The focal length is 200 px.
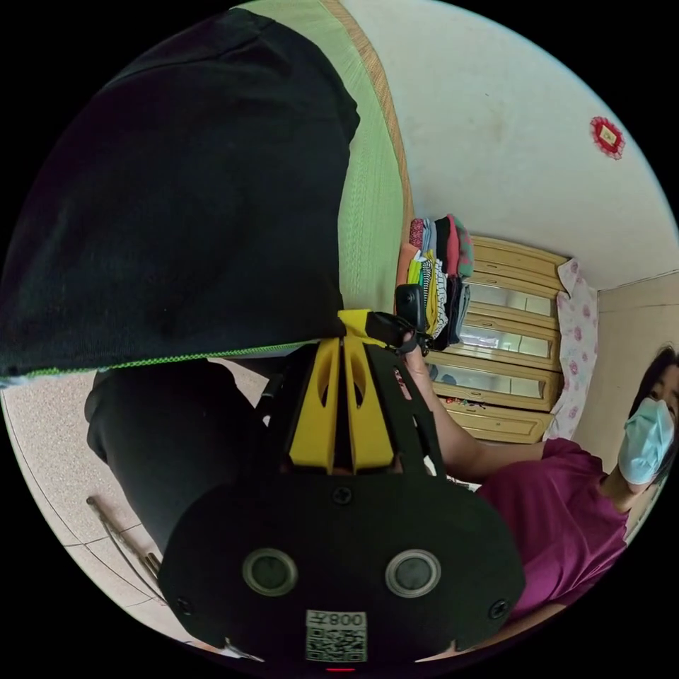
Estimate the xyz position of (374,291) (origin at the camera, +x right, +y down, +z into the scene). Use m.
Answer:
(0.086, -0.140, 0.507)

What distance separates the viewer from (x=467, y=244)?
1.084 metres

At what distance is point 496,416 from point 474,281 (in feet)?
4.009

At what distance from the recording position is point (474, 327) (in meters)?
1.510

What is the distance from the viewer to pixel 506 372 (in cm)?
140.5

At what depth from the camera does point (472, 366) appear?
5.018 feet

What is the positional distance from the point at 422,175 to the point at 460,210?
48.3 centimetres

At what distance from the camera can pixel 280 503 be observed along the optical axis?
0.044 metres

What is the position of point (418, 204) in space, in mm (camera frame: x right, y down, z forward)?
(587, -1081, 1232)

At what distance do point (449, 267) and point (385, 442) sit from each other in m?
1.393

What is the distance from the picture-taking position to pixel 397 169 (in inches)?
24.83

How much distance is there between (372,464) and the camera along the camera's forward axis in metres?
0.061

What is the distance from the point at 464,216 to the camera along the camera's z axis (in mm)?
1220

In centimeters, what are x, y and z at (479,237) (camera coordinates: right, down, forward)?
(126.5, -98.7, 139.7)

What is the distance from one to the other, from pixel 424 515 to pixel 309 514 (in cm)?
3.2

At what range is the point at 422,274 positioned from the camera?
0.819 m

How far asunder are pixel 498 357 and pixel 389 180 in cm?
166.7

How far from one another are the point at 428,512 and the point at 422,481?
0.010m
